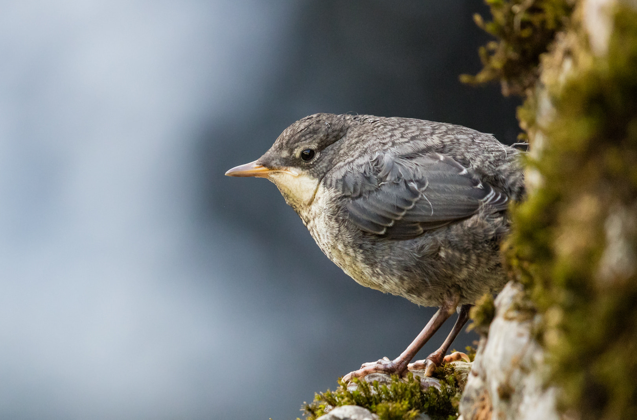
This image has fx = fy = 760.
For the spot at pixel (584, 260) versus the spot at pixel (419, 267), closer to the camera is the spot at pixel (584, 260).
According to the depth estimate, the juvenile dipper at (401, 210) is 282 mm from the camera.
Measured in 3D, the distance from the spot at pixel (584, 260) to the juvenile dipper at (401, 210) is 119 mm.
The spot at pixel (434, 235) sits 275 mm from the camera.
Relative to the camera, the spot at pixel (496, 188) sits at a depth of 272 mm.
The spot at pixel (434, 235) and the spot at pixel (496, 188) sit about 28 mm from each other.
